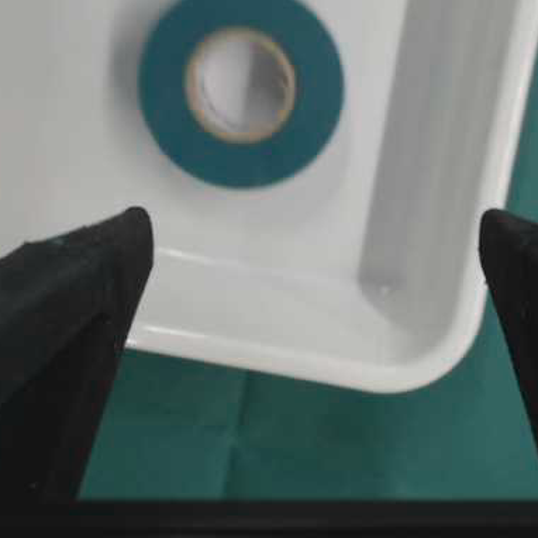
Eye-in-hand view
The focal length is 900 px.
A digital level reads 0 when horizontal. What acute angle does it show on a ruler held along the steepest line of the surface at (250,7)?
2 degrees
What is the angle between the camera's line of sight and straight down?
16 degrees
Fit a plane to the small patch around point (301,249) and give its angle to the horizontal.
1 degree
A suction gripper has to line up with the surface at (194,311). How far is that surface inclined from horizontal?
76 degrees
